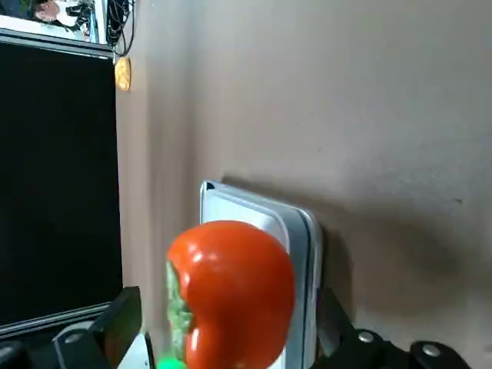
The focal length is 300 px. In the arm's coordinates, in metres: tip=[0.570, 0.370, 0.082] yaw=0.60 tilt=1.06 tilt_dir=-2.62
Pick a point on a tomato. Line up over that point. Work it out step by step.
Tomato: at (231, 288)
Going straight down, the gripper lands at: (230, 289)
Error right in the image ≈ 0.015 m
Error up in the image ≈ 0.007 m
Image right, in the arm's axes = (cos(yaw), sin(yaw)) = (cos(0.60), sin(0.60)) = (0.825, 0.565)
Image up, in the arm's axes = (-sin(yaw), cos(yaw)) = (-0.565, 0.825)
Move = error right * image right + error up * image up = 0.015 * (0.825, 0.565) + 0.007 * (-0.565, 0.825) = (0.008, 0.014) m
Goal = tip + move = (0.570, 0.370) + (0.008, 0.014) = (0.578, 0.384) m
Length of the move = sqrt(0.008^2 + 0.014^2) = 0.016 m
Already lined up (within 0.02 m)? 0.016 < 0.02, so yes
